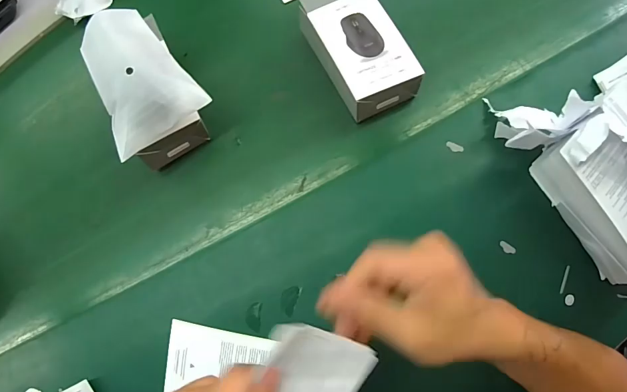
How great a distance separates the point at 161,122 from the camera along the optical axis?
34.1cm

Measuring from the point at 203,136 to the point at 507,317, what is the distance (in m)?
0.315

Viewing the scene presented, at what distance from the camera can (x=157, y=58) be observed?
0.350 meters

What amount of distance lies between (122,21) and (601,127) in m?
0.441

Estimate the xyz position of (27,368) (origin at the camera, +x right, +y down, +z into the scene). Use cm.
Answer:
(-33.3, 20.9, 36.7)

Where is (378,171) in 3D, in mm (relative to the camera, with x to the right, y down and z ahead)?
(61, -23, 382)

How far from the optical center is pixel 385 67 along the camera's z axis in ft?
1.154

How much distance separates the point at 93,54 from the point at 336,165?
26.6cm

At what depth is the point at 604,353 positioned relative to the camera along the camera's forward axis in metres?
0.249

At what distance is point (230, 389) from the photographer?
220 millimetres

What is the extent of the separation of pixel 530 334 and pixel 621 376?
119 millimetres

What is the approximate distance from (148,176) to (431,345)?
1.052ft

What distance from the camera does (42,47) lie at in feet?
1.530

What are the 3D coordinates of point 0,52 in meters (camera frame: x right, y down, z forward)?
(-0.492, -0.224, 0.478)

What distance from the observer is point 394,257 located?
0.770 feet

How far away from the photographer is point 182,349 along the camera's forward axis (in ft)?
1.172

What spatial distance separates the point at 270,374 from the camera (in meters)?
0.232

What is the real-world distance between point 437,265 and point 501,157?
7.54 inches
